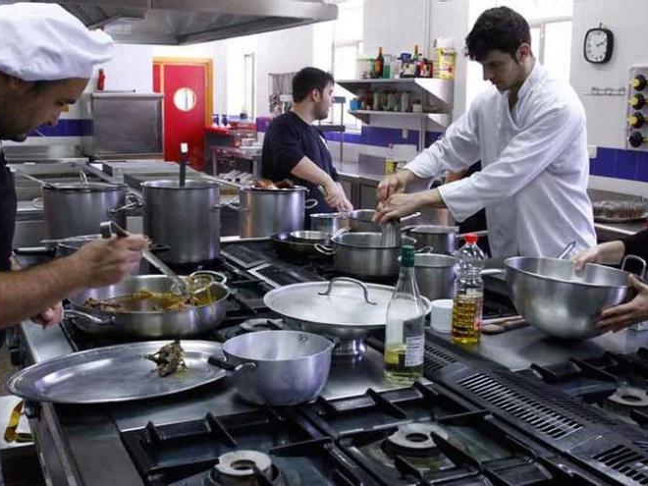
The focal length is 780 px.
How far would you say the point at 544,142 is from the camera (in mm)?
2553

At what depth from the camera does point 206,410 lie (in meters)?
1.42

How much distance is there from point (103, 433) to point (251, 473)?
35cm

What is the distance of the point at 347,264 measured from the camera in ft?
7.34

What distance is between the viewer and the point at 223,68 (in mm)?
11643

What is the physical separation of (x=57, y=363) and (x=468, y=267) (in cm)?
92

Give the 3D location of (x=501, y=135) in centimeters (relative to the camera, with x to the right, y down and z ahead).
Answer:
(65, -40, 283)

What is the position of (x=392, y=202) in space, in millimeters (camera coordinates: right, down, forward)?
(201, -118, 2278)

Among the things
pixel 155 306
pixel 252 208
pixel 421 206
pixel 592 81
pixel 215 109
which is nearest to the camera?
pixel 155 306

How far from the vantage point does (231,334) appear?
1.83m

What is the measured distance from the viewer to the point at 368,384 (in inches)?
61.1

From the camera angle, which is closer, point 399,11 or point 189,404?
point 189,404

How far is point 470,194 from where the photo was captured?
254cm

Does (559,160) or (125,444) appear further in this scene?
(559,160)

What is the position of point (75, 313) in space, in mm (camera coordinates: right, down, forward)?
(-550, 156, 1748)

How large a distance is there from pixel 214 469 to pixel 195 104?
1093cm

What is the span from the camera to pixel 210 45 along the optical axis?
11699mm

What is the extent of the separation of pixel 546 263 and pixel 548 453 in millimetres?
864

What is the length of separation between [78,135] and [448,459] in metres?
7.21

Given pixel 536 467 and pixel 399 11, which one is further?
pixel 399 11

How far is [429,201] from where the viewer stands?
95.9 inches

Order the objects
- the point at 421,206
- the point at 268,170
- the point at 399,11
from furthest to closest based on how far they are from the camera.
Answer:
the point at 399,11
the point at 268,170
the point at 421,206

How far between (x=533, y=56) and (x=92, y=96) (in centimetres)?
545
